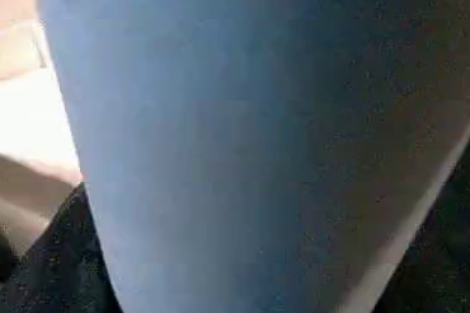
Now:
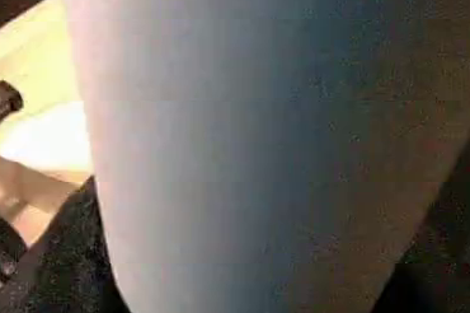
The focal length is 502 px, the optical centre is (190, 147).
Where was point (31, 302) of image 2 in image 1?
on the gripper
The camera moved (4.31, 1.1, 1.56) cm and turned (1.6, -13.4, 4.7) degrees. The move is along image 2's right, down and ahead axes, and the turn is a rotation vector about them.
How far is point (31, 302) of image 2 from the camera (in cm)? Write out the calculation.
In image 1: it moves with the camera, so can't triangulate
Depth by eye ≈ 6.9 cm
